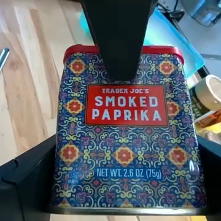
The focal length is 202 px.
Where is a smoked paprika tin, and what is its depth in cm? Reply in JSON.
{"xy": [127, 123], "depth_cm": 8.5}
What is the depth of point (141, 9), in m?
0.08
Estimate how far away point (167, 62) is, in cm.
9.7
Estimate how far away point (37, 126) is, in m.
0.28
